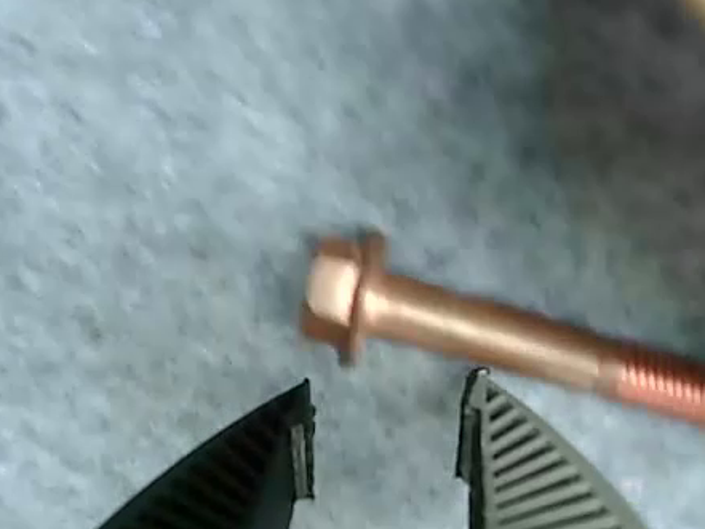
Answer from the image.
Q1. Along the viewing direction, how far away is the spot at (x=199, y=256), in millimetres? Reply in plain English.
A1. The spot at (x=199, y=256) sits about 121 mm away.

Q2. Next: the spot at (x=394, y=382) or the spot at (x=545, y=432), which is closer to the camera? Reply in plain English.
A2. The closer one is the spot at (x=545, y=432).

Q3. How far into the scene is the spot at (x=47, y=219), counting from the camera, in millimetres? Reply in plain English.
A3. 122 mm from the camera.

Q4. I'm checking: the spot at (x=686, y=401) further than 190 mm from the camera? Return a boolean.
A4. False

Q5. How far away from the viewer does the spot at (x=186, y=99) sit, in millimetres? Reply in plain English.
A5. About 106 mm from the camera.

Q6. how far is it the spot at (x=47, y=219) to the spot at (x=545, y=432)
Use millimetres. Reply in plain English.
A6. That's roughly 88 mm.

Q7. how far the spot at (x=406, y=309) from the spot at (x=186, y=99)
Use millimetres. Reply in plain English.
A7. Straight line: 45 mm.

